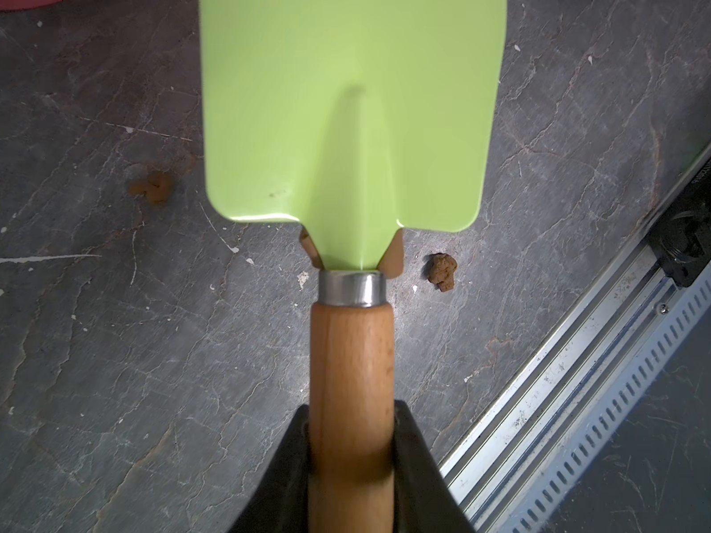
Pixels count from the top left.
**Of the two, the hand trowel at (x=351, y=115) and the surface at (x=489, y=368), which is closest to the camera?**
Between the hand trowel at (x=351, y=115) and the surface at (x=489, y=368), the lens is nearest to the hand trowel at (x=351, y=115).

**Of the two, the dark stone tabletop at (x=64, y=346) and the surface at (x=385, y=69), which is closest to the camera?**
Between the dark stone tabletop at (x=64, y=346) and the surface at (x=385, y=69), the lens is nearest to the surface at (x=385, y=69).

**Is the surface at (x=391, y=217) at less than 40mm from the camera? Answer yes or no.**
no

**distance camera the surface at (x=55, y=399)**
The distance between the lens and the surface at (x=55, y=399) is 18.7cm.

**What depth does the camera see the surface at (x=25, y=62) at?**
The camera sees the surface at (x=25, y=62) at a depth of 16.6cm.

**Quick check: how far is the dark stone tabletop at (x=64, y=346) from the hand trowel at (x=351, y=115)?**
Measured in 3D, the distance from the dark stone tabletop at (x=64, y=346) to the hand trowel at (x=351, y=115) is 22.9cm.

